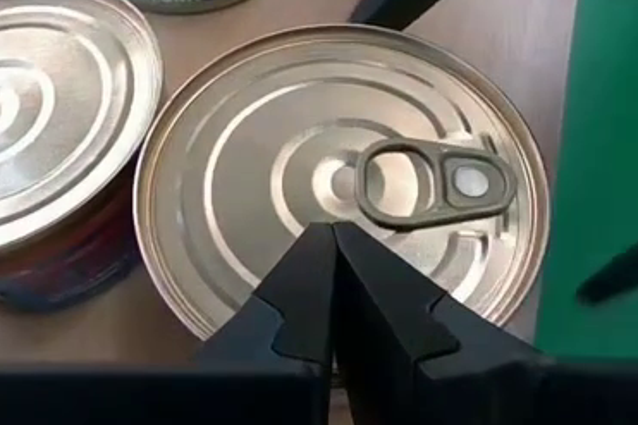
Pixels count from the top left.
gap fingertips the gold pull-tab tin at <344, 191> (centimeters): 2.8
